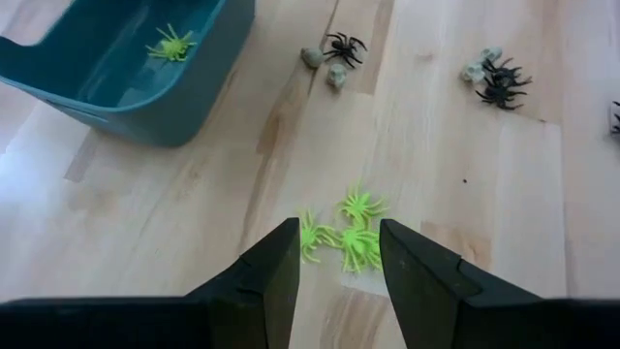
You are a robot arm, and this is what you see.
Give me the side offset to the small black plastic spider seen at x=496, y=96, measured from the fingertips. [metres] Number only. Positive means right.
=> +0.118
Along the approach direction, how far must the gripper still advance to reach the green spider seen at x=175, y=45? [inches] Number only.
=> 5.6
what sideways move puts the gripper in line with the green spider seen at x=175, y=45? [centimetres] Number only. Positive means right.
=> -10.8
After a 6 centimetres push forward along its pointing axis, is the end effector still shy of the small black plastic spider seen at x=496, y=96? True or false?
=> True
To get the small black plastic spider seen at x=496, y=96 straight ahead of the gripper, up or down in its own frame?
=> up
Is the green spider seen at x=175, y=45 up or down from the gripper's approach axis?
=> up
